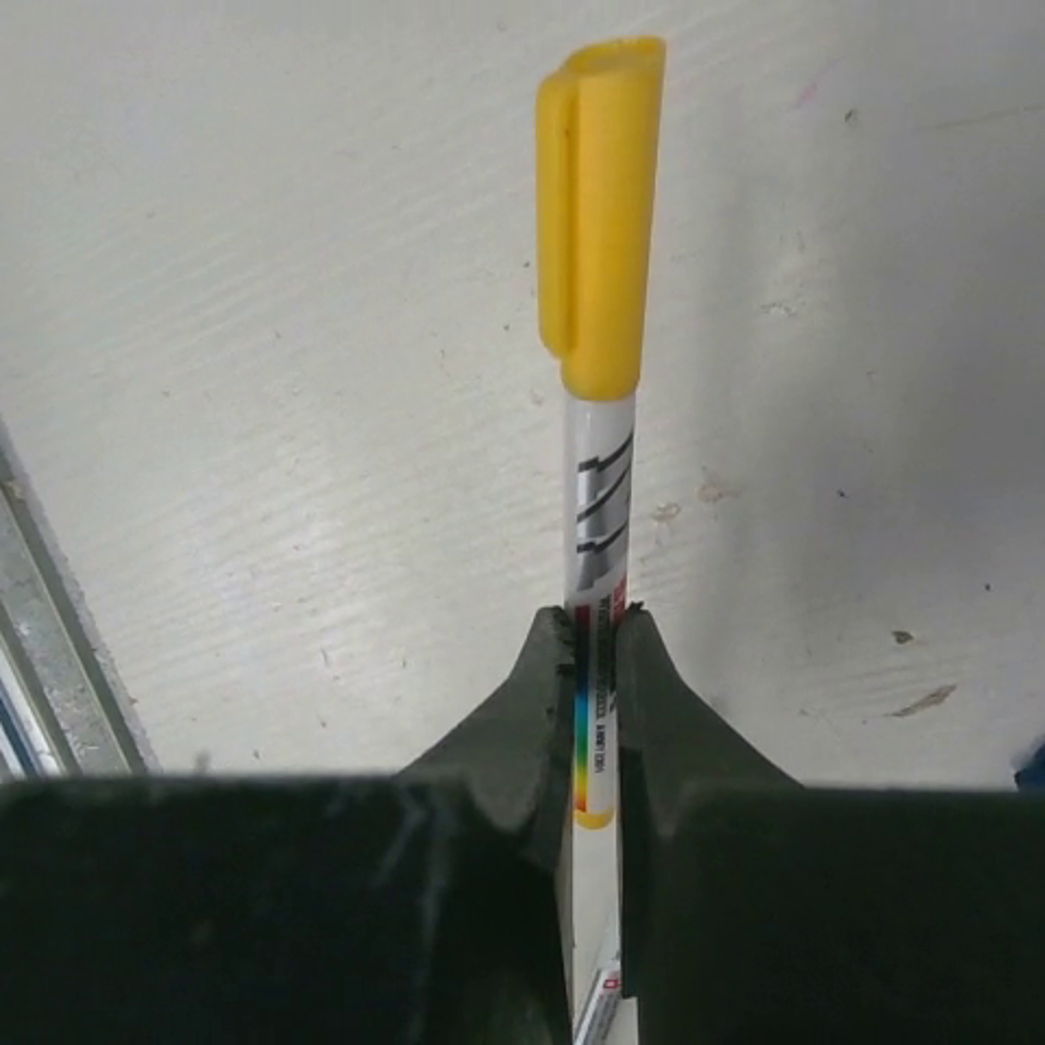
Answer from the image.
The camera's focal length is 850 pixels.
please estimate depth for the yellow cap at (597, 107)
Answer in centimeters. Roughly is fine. About 9 cm from the camera.
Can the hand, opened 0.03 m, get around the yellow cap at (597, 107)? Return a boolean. True
